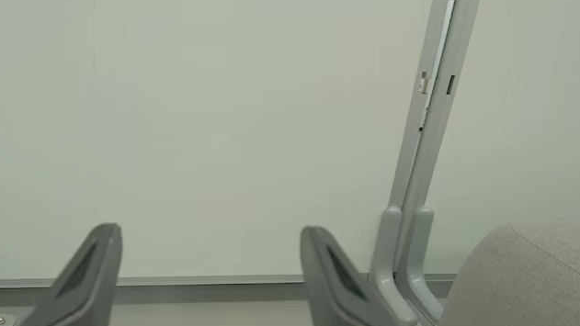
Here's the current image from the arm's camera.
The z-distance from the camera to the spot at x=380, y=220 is 0.960 meters.
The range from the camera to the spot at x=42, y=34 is 0.679 meters.
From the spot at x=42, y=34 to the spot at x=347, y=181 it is 0.604 meters.
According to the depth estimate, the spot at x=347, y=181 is 0.916 meters from the camera.
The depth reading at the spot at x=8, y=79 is 0.682 meters.
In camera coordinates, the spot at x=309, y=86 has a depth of 0.835 meters.
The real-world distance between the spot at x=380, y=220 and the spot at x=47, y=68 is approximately 0.690 meters.
